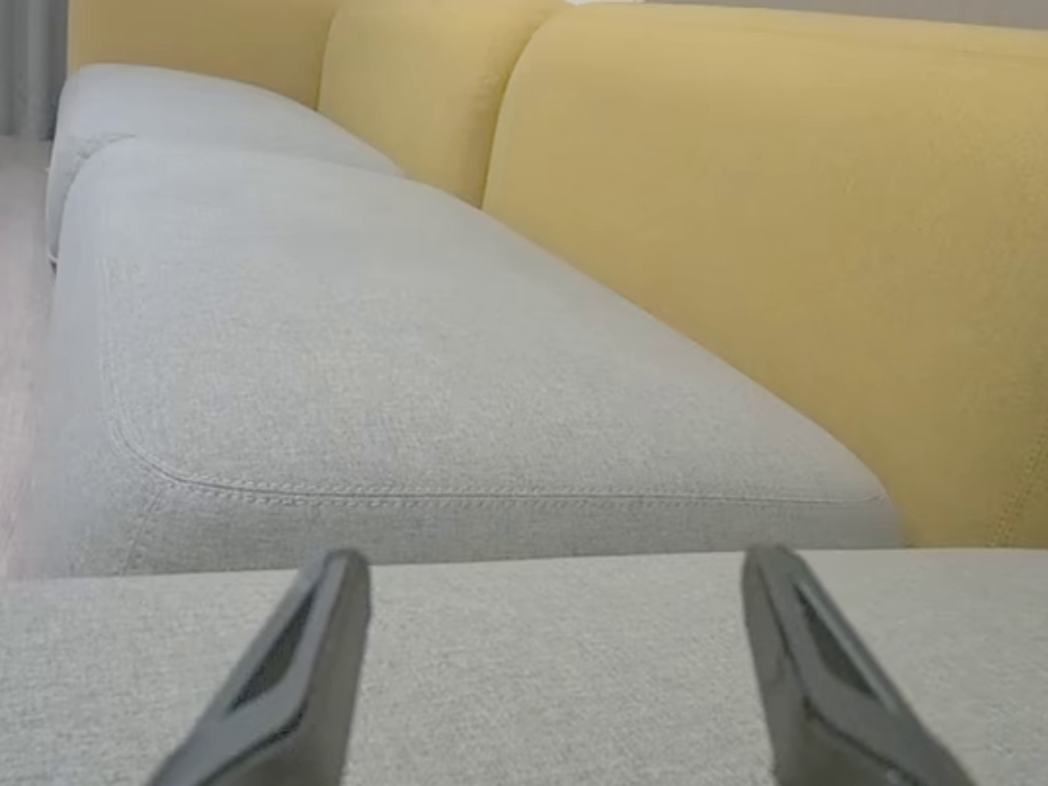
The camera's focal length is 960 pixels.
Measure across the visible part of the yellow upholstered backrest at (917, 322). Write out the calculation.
Real size: about 41.6 cm
Endpoints: (899, 505), (948, 26)
Size in the image = sqrt((948 - 899)^2 + (505 - 26)^2) = 481 px
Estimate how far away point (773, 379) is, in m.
0.897
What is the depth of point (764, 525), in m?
0.627
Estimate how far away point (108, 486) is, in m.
0.494
